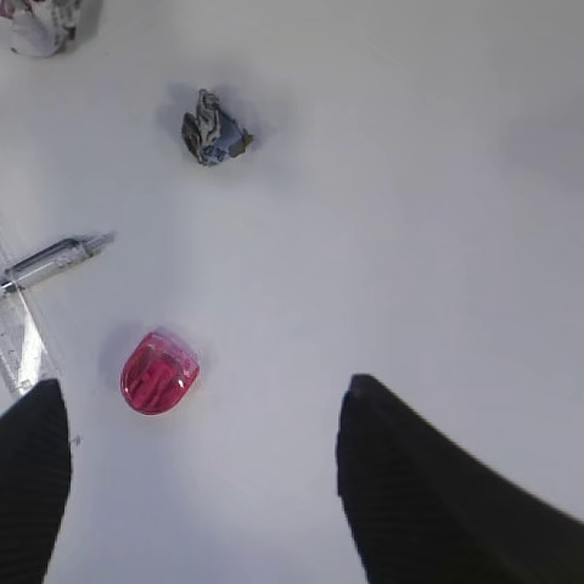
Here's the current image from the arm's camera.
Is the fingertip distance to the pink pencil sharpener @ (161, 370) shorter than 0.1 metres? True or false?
false
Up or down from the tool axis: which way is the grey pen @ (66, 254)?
down
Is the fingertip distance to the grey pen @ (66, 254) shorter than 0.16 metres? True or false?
false
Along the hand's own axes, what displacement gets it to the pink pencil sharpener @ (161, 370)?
left by 0.018 metres, down by 0.113 metres, forward by 0.175 metres
